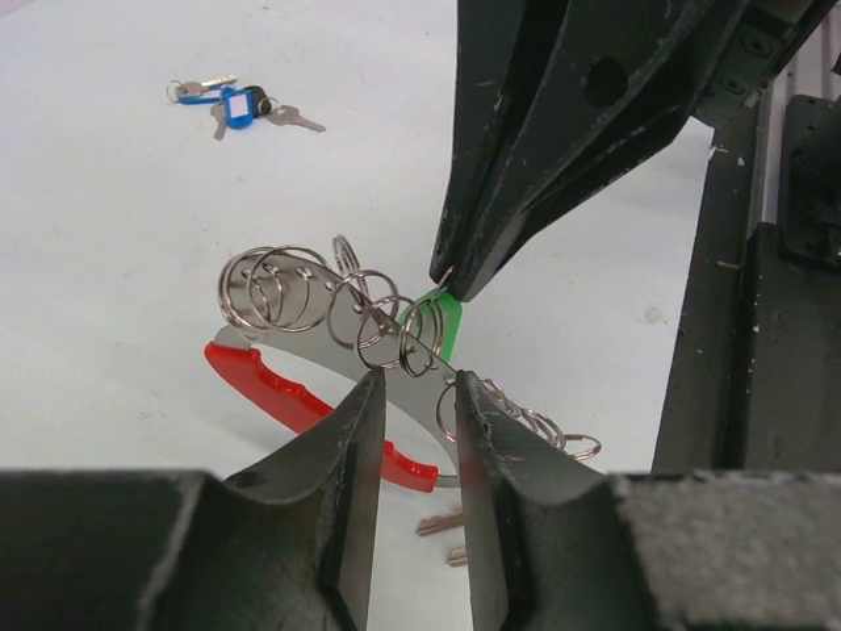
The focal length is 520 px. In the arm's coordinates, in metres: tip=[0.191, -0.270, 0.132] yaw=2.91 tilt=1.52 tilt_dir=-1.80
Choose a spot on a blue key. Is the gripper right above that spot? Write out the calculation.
Blue key: at (238, 99)
Spot straight below the gripper: (419, 408)
Gap right in the picture ≈ -0.158 m
Gap up in the picture ≈ 0.334 m
Picture right, in the arm's axes = (cos(yaw), sin(yaw)) = (cos(2.91), sin(2.91)) = (-0.973, 0.230)
Picture up, in the arm's axes = (-sin(yaw), cos(yaw)) = (-0.230, -0.973)
Move = gap right × picture right + gap up × picture up = -0.158 × (-0.973, 0.230) + 0.334 × (-0.230, -0.973) = (0.077, -0.361) m
New position = tip + move = (0.191, -0.270) + (0.077, -0.361) = (0.268, -0.631) m
Distance to move = √(0.077² + (-0.361)²) = 0.369 m
Lined up (within 0.02 m)? 0.369 ≥ 0.02, so no
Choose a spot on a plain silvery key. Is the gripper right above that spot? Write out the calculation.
Plain silvery key: at (287, 115)
Spot straight below the gripper: (419, 408)
Gap right in the picture ≈ -0.116 m
Gap up in the picture ≈ 0.321 m
Picture right, in the arm's axes = (cos(yaw), sin(yaw)) = (cos(2.91), sin(2.91)) = (-0.973, 0.230)
Picture up, in the arm's axes = (-sin(yaw), cos(yaw)) = (-0.230, -0.973)
Move = gap right × picture right + gap up × picture up = -0.116 × (-0.973, 0.230) + 0.321 × (-0.230, -0.973) = (0.039, -0.339) m
New position = tip + move = (0.191, -0.270) + (0.039, -0.339) = (0.230, -0.609) m
Distance to move = √(0.039² + (-0.339)²) = 0.341 m
Lined up (within 0.02 m)? 0.341 ≥ 0.02, so no
